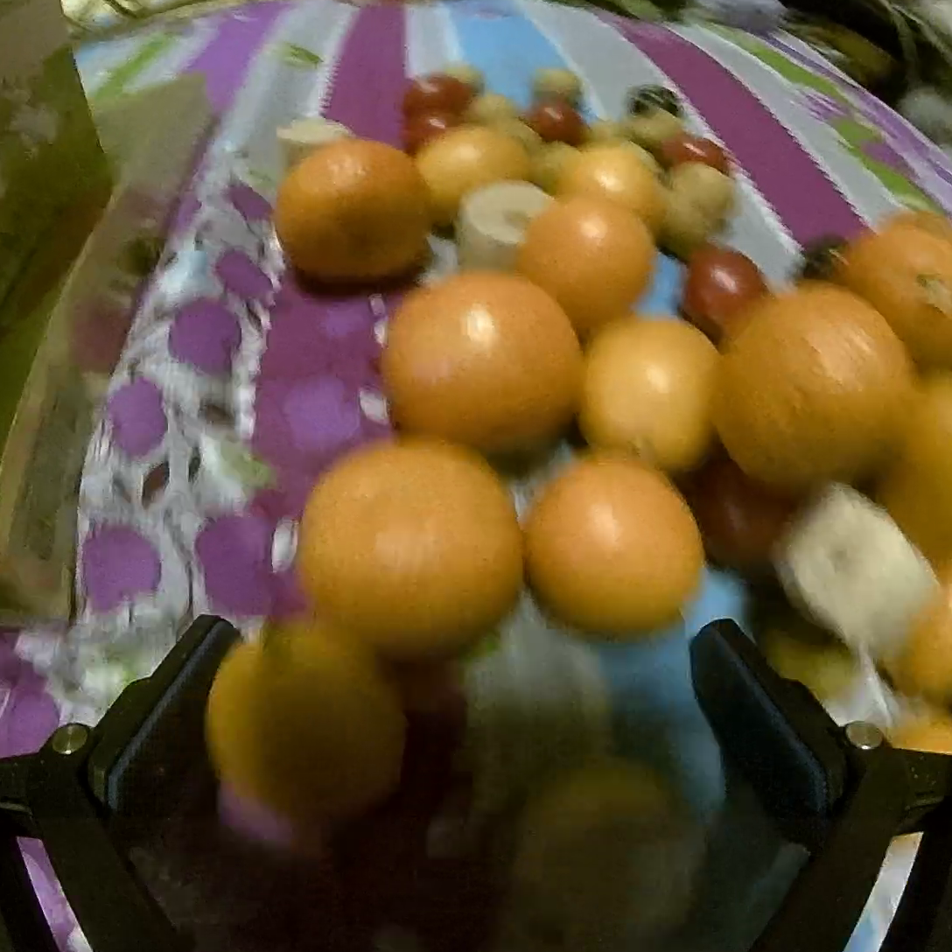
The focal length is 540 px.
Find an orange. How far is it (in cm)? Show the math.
Position in the image: (479, 362)
Opposite edges: (387, 341), (580, 378)
Size in the image = sqrt((580 - 387)**2 + (378 - 341)**2) = 197 px
Actual size ~ 3.8 cm
Depth = focal length * actual size / size in the image = 540 * 3.8 / 197 = 10.4 cm
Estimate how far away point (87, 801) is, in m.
0.049
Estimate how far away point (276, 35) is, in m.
0.267
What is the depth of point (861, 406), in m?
0.073
